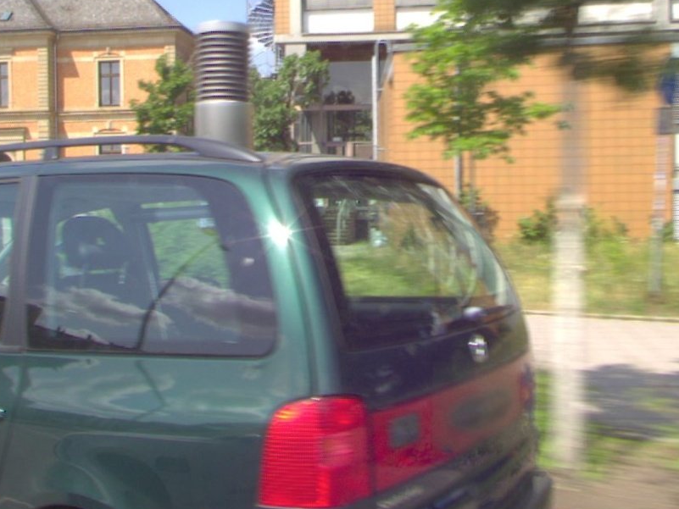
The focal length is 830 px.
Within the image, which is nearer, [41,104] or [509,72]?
[509,72]

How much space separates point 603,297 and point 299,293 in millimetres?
8363

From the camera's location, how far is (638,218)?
1904cm

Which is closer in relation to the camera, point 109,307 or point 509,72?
point 109,307

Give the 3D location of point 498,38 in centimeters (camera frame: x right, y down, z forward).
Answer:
(93, -122, 482)

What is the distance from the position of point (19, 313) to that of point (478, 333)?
166cm

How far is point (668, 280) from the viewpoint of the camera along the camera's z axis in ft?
36.5

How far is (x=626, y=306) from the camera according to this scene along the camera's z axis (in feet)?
33.8

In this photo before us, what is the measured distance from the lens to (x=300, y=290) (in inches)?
128

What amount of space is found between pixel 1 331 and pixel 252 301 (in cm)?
98

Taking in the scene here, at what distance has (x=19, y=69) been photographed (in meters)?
45.2

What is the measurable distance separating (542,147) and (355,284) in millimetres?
18128

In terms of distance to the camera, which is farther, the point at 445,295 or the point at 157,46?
the point at 157,46

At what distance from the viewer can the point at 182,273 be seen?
8.17 feet

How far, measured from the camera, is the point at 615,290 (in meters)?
11.2

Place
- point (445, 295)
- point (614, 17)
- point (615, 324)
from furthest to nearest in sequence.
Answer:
point (615, 324)
point (614, 17)
point (445, 295)

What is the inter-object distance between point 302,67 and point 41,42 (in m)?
22.9

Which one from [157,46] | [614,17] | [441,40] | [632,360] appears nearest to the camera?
[614,17]

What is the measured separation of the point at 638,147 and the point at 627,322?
1032 cm

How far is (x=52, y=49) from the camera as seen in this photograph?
148 ft

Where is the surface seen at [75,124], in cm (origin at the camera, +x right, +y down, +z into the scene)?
(-1468, -692, 4572)

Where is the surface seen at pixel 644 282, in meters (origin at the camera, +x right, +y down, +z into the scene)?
(4.03, 0.35, 11.11)

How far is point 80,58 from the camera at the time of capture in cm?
4551
